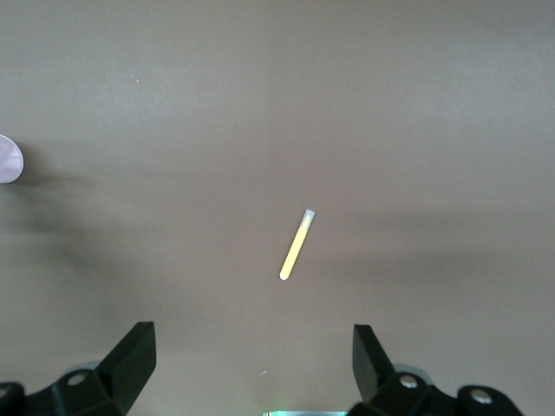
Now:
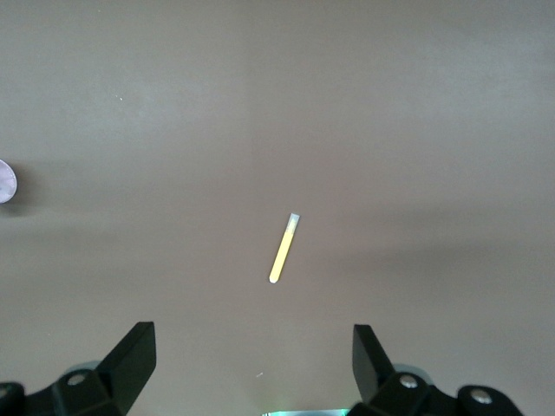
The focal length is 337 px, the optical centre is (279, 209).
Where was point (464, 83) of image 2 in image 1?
[492, 85]
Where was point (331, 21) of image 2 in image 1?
[361, 12]
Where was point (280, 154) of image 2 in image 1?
[299, 148]
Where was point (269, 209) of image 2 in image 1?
[284, 204]
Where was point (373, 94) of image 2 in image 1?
[398, 91]
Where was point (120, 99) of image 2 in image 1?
[136, 80]
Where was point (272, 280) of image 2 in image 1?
[283, 277]
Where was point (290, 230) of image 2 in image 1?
[305, 226]
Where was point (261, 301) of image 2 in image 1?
[269, 298]
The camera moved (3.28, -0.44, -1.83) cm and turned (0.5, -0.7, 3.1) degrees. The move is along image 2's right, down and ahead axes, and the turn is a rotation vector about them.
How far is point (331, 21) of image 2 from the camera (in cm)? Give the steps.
In image 1: (361, 12)
Lens distortion: small
Corrected for the turn = (361, 12) rotated by (-0.5, 0.7, -3.1) degrees = (354, 11)
Shift in x = 354 - 331 = 23 px
Pixels from centre = 354 - 279 = 75 px
Depth = (focal length * move right - pixels from centre * move ahead) / shift = (337 * 3.28 - 75 * (-1.83)) / 23 = (1105.36 - (-137.25)) / 23 = 1242.61 / 23 = 54.0 cm
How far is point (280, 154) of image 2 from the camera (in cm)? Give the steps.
In image 1: (299, 148)
Lens distortion: small
Corrected for the turn = (299, 148) rotated by (-0.5, 0.7, -3.1) degrees = (300, 150)
Shift in x = 300 - 280 = 20 px
Pixels from centre = 300 - 279 = 21 px
Depth = (focal length * move right - pixels from centre * move ahead) / shift = (337 * 3.28 - 21 * (-1.83)) / 20 = (1105.36 - (-38.43)) / 20 = 1143.79 / 20 = 57.2 cm
